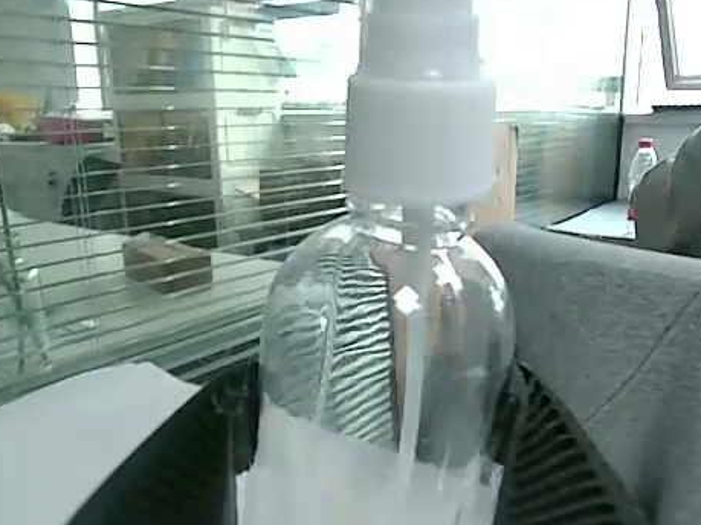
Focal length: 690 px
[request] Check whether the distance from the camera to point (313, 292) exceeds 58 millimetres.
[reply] Yes
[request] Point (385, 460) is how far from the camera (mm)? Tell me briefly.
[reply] Point (385, 460) sits about 118 millimetres away.
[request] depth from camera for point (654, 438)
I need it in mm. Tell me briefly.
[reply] About 473 millimetres from the camera.
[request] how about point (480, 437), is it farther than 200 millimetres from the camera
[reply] No
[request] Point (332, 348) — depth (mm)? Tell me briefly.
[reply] Around 114 millimetres.
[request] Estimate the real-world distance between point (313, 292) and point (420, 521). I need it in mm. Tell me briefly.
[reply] It comes to 47 millimetres.
